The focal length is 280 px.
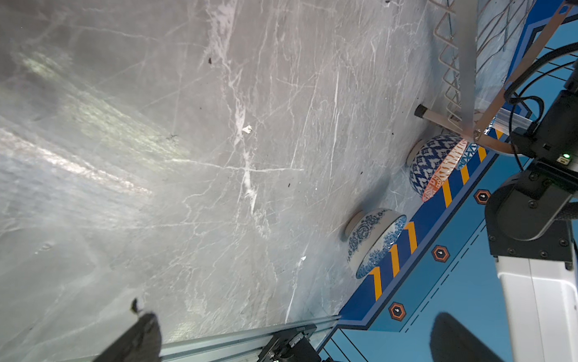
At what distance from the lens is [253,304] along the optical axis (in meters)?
0.367

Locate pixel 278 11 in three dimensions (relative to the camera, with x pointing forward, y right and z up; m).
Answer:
(0.164, -0.006, 0.094)

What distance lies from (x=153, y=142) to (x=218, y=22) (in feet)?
0.229

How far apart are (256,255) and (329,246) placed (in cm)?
17.4

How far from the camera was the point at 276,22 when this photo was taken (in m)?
0.167

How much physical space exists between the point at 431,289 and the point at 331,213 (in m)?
0.573

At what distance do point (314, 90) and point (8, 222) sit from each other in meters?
0.194

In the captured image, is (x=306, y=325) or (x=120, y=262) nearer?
(x=120, y=262)

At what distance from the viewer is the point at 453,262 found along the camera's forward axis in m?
0.773

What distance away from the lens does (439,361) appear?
0.093 metres

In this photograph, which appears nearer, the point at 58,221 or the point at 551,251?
the point at 58,221

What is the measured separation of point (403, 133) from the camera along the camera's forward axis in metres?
0.400

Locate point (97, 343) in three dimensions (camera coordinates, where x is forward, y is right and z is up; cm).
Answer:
(21.8, -14.1, -11.3)

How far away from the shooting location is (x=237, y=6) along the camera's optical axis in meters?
0.146

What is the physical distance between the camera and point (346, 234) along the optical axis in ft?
1.478

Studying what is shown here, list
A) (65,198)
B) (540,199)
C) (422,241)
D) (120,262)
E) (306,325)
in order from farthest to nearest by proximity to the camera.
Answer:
(422,241) > (306,325) > (540,199) > (120,262) > (65,198)

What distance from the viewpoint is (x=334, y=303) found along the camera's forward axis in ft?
2.278

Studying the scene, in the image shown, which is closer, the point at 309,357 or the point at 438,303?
the point at 309,357

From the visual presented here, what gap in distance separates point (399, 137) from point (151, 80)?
0.345 m

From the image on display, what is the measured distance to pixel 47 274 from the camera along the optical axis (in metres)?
0.161

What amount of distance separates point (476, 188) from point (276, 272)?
0.722 m

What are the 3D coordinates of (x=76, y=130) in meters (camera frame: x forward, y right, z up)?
(0.131, -0.097, 0.022)

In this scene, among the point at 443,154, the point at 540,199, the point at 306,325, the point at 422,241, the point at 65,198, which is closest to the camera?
the point at 65,198
